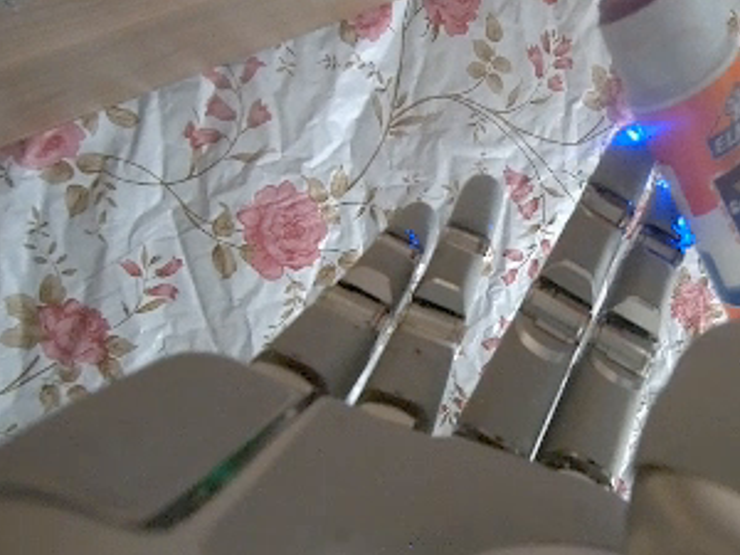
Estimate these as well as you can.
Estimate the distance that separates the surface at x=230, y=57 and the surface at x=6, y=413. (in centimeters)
Around 34.8 centimeters.
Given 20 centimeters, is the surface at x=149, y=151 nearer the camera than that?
no
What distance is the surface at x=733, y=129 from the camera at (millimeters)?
About 106 millimeters.
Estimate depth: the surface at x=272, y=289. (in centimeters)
Roughly 59.6 centimeters from the viewpoint.
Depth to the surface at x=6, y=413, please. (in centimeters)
It's 59.9 centimeters away.
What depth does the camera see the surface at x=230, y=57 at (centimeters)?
It's 54.7 centimeters away.
